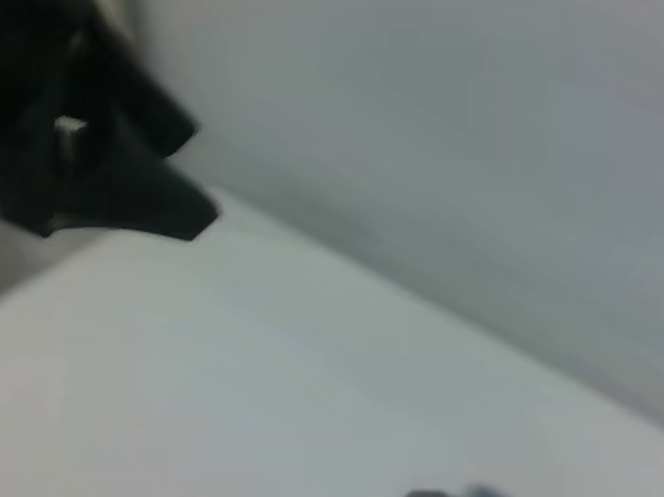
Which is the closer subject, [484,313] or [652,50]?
[652,50]

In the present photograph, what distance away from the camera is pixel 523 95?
0.910 metres

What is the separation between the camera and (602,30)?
81.6cm

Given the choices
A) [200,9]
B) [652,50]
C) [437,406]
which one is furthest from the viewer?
[200,9]

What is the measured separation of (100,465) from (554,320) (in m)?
0.455

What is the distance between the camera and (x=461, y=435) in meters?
0.927

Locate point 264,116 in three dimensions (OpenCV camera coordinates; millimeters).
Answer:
(-77, -151, 1198)

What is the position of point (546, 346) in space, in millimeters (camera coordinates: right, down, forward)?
(212, 97, 1033)

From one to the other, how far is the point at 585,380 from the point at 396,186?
282 mm

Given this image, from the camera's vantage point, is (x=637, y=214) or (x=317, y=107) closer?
(x=637, y=214)

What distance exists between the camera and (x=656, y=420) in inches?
36.96

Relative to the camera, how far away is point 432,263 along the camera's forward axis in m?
1.129

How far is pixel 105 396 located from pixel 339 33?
0.419 m

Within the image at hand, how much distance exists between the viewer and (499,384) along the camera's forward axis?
3.187 ft

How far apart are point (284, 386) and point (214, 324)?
12.0 cm

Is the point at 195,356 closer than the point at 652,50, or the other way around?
the point at 652,50

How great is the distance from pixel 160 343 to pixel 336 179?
273mm

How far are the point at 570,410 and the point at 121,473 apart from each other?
1.332ft

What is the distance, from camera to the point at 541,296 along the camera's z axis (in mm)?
1037

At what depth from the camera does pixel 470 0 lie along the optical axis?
2.926ft

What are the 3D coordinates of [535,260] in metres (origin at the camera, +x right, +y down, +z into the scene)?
(0.199, 0.012, 1.019)

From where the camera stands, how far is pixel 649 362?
97.3 cm

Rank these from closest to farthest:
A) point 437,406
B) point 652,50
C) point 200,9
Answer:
1. point 652,50
2. point 437,406
3. point 200,9
